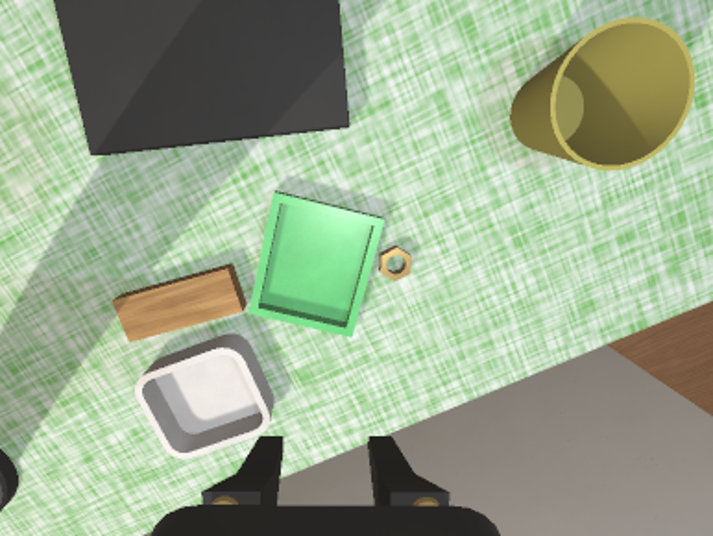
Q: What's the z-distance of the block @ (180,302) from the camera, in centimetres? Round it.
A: 39 centimetres
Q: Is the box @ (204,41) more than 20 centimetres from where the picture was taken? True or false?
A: true
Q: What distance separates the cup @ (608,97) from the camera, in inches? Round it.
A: 14 inches
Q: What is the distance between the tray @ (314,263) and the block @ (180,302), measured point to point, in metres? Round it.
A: 0.12 metres
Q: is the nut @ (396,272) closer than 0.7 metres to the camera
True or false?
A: true
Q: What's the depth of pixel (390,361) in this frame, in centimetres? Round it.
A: 44 centimetres
